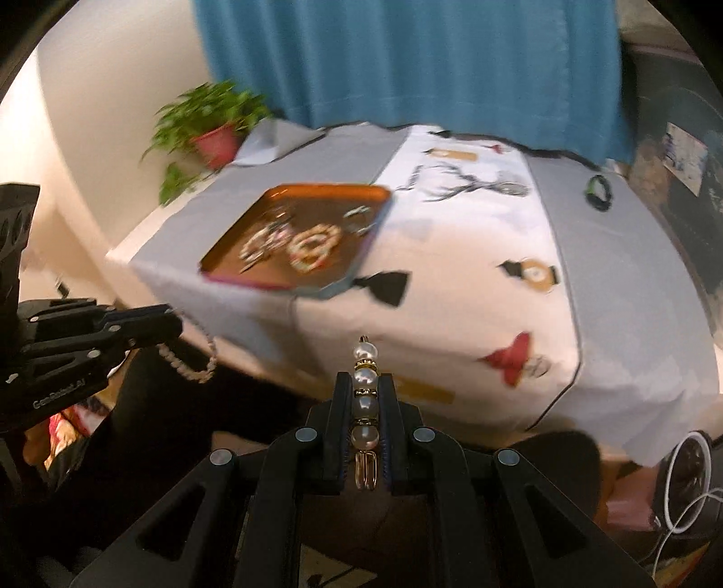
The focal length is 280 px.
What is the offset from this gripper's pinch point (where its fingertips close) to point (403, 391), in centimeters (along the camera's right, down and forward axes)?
(5.4, 7.8, 22.8)

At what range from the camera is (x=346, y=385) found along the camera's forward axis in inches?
4.30

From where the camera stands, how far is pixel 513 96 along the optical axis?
17.94 inches

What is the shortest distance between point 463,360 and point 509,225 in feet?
0.757

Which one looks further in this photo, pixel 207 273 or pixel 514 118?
pixel 514 118

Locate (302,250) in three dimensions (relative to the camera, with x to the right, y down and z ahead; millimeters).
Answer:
(-80, -74, 359)

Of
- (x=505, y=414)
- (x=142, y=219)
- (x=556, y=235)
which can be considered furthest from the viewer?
(x=142, y=219)

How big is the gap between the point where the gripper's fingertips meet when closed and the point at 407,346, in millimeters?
156

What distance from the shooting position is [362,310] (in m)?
0.292

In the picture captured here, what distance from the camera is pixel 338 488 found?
0.065 m

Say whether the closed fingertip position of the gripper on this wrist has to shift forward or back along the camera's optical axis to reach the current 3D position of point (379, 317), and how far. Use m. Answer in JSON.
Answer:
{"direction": "forward", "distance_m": 0.155}

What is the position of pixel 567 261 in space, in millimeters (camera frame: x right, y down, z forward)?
(277, -60, 299)

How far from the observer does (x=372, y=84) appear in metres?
0.609

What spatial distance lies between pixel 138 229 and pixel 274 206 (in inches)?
20.02

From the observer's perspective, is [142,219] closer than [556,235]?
No

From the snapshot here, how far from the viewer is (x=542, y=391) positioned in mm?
245

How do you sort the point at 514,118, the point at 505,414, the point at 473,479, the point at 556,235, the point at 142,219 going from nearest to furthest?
the point at 473,479 < the point at 505,414 < the point at 556,235 < the point at 514,118 < the point at 142,219

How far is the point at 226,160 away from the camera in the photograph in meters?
0.694

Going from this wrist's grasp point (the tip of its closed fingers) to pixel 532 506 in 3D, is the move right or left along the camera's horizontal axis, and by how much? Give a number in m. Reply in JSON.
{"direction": "right", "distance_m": 0.044}

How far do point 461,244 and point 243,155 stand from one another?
2.349 ft

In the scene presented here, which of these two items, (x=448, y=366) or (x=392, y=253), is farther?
(x=392, y=253)

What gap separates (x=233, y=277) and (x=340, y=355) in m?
0.187

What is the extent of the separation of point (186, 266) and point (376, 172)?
401 millimetres

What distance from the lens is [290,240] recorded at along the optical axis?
15.60 inches

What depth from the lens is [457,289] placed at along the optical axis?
0.962ft

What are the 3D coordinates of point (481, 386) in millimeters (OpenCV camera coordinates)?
(131, 89, 280)

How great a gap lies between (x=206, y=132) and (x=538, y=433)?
105.9cm
